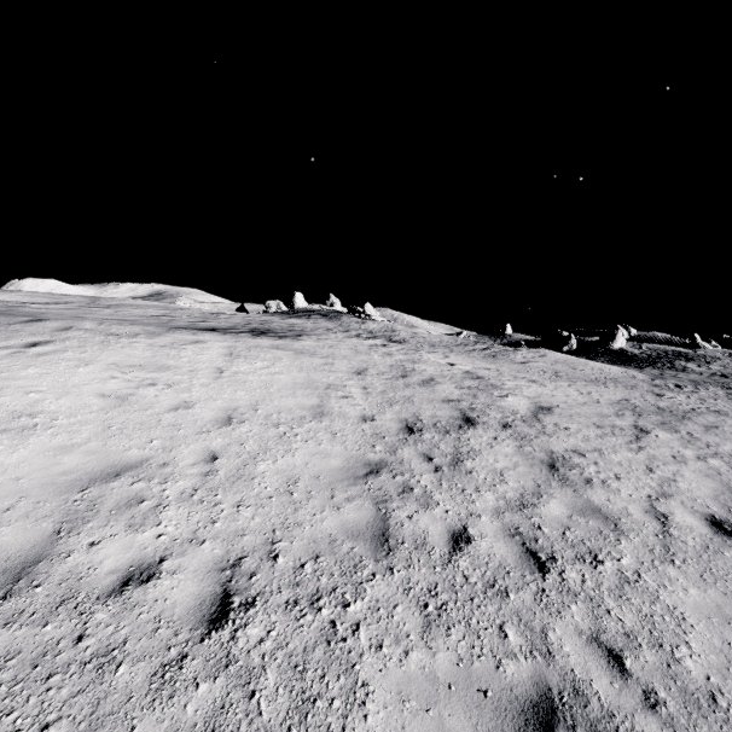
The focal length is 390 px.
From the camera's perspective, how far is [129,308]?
26060mm

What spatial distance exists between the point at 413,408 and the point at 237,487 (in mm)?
5908

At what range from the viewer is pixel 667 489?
8.12m

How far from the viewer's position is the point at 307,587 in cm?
440

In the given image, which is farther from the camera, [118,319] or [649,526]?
[118,319]

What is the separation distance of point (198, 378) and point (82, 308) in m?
19.8

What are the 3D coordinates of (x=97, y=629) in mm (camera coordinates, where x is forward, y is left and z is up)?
(3600, 2525, -2478)

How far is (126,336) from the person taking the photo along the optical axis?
417 inches

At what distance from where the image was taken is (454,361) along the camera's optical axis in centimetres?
2279

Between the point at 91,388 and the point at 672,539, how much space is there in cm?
1091

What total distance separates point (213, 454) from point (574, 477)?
711 cm

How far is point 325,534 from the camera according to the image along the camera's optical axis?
527 centimetres

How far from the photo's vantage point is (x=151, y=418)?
286 inches

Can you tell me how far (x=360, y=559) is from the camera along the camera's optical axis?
492cm

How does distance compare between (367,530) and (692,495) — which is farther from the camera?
(692,495)

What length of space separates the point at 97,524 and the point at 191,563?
4.47 ft

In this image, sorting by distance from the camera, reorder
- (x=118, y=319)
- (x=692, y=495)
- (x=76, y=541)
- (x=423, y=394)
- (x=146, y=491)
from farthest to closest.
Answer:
1. (x=118, y=319)
2. (x=423, y=394)
3. (x=692, y=495)
4. (x=146, y=491)
5. (x=76, y=541)

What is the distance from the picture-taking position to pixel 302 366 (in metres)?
12.1

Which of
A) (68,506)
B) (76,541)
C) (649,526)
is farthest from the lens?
(649,526)

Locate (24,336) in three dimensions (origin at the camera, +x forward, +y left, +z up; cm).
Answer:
(919, 827, 71)

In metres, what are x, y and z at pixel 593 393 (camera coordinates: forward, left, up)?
(17.70, -10.28, -1.24)

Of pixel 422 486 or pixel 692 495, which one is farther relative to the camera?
pixel 692 495

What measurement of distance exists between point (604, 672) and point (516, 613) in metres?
0.89
